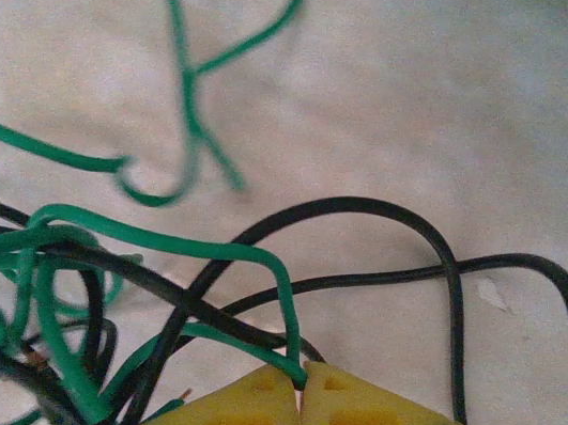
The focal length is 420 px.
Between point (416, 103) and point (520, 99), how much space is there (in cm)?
2.4

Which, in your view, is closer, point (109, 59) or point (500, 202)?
point (500, 202)

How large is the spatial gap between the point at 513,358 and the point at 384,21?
0.299 ft

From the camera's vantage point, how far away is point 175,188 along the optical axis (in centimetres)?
12.6

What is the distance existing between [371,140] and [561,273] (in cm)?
5.6

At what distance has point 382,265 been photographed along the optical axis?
110 millimetres

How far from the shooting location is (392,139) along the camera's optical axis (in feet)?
0.354

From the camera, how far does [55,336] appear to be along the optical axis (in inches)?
2.81

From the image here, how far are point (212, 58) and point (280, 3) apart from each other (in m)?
0.024

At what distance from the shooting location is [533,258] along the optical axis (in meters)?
0.099

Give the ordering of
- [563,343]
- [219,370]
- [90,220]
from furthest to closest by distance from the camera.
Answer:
1. [219,370]
2. [563,343]
3. [90,220]

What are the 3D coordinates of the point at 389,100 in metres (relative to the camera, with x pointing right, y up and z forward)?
(0.027, 0.028, 0.107)

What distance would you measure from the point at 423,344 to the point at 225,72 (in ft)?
0.301

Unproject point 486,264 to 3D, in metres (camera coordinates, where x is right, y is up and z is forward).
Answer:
(0.050, -0.013, 0.102)

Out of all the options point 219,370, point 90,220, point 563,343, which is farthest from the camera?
point 219,370

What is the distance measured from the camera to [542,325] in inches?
3.96

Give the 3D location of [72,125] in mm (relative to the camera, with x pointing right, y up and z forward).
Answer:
(-67, 27, 135)

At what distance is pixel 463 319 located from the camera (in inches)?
4.11

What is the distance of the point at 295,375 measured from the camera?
0.268ft

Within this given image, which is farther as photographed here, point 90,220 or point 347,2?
point 347,2

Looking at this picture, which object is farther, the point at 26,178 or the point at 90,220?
the point at 26,178

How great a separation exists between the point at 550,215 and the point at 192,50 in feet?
0.341

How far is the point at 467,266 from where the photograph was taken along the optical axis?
103mm
